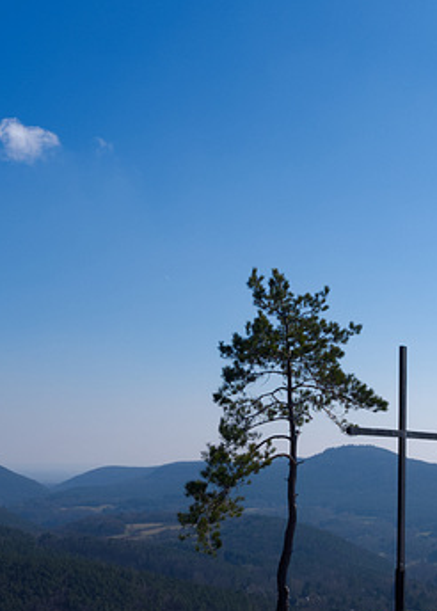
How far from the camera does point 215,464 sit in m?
19.5

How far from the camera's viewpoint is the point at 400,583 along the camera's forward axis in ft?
62.6

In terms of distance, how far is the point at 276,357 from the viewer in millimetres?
20325

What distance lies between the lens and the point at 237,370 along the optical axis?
20.5 m

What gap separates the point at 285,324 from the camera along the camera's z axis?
2063 cm

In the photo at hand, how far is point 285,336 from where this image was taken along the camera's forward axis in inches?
803

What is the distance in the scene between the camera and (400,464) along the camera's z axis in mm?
19992

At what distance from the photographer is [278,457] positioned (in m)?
18.6

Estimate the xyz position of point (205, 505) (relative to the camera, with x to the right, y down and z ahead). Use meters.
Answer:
(-0.41, 6.27, 19.33)

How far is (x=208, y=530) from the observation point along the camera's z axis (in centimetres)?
1925
